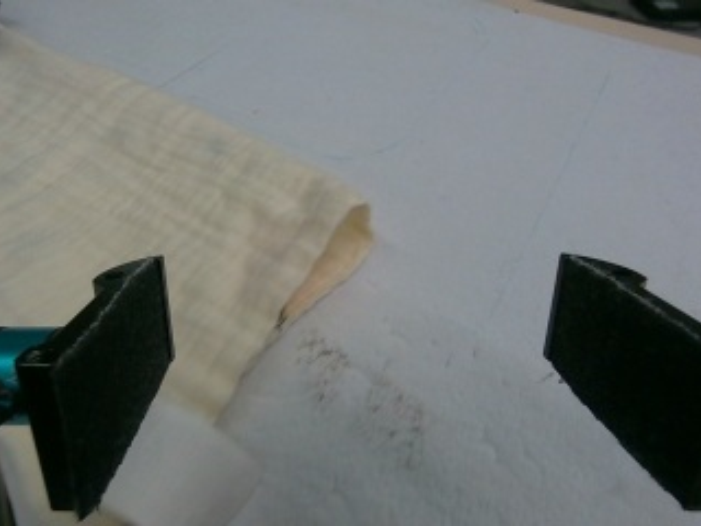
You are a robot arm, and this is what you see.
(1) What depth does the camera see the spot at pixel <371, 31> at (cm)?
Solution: 30.7 cm
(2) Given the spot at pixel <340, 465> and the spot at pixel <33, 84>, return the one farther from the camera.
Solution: the spot at pixel <33, 84>
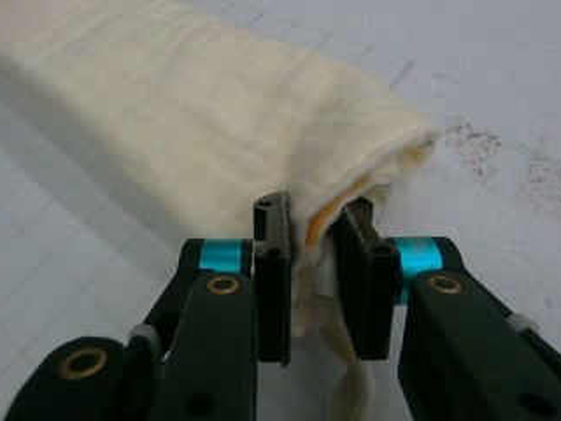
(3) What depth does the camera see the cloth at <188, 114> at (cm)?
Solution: 13.8 cm
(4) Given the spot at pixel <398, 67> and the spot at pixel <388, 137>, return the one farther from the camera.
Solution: the spot at pixel <398, 67>
